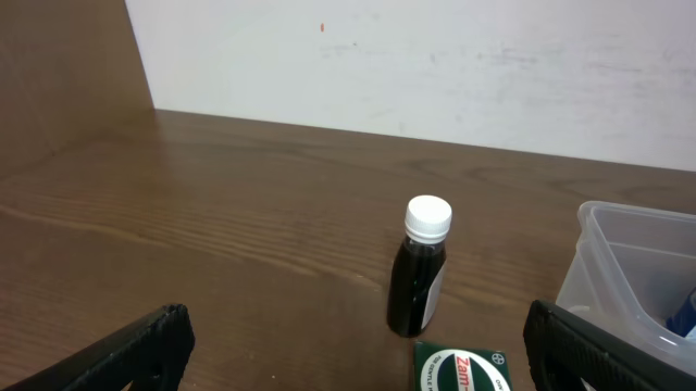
To be in the horizontal centre of the wrist-camera image, the container @ [638, 267] would need to be nudged to the left.
The container @ [638, 267], when compared with the dark bottle in the photo, sits on the right.
Vertical direction in the photo, the container @ [638, 267] to the green Zam-Buk box @ [452, 369]: down.
The container @ [638, 267] is placed, relative to the green Zam-Buk box @ [452, 369], to the right in this shot.
In image terms, the vertical direction the green Zam-Buk box @ [452, 369] must move to reach the dark bottle is up.
